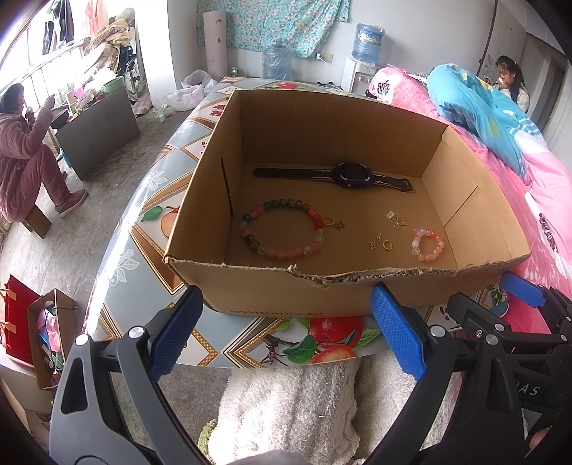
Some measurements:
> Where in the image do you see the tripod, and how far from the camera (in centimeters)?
There isn't a tripod in this view.
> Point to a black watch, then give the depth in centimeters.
(352,176), 28.1cm
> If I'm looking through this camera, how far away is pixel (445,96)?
39.7cm
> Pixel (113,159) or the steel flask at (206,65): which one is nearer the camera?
I don't see any steel flask in this image.
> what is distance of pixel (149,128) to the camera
125.5cm
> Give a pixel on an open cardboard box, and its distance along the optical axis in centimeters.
(272,293), 12.4cm
